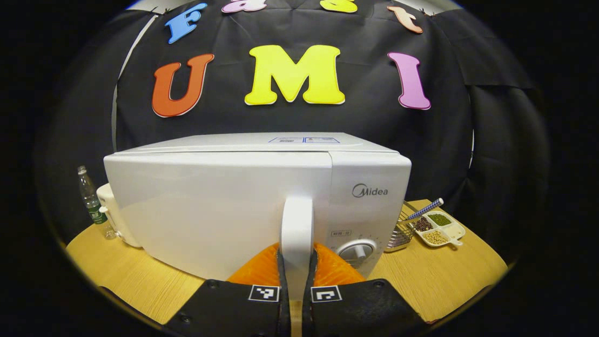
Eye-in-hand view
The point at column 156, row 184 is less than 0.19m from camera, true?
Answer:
Yes.
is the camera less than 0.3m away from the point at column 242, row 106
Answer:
No.
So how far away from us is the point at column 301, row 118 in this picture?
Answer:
Around 0.553m.
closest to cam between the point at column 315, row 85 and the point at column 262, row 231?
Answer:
The point at column 262, row 231.
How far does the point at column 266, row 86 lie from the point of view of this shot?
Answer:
Around 0.520m.
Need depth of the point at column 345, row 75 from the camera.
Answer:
Around 0.524m.
